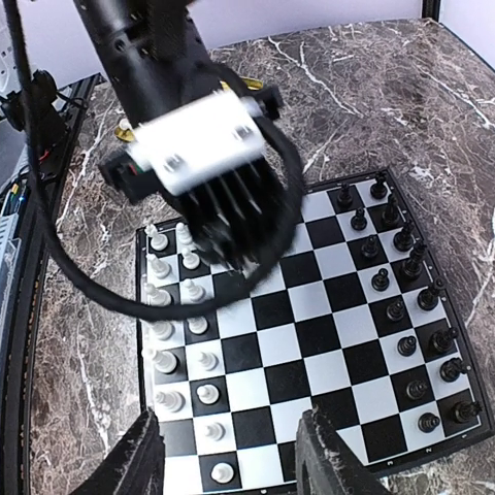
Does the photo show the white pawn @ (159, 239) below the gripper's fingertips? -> No.
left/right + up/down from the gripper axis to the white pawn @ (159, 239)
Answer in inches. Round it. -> The alignment correction needed for the white pawn @ (159, 239) in gripper coordinates is 3 in left and 2 in down.
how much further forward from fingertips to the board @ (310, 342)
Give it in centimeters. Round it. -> About 15 cm.
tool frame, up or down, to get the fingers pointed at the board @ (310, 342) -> In gripper coordinates, pointing straight at the board @ (310, 342) requires the gripper to move down.
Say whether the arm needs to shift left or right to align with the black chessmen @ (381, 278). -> Right, I think.
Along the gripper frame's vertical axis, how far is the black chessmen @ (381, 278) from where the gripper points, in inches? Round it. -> Go 2 in down.
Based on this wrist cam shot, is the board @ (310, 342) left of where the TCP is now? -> No.
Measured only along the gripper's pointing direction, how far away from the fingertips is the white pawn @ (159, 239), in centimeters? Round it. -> Around 26 cm to go.
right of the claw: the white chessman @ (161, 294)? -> No.
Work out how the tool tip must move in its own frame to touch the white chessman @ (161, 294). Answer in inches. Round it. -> You'd move 3 in left, 4 in down and 8 in forward.
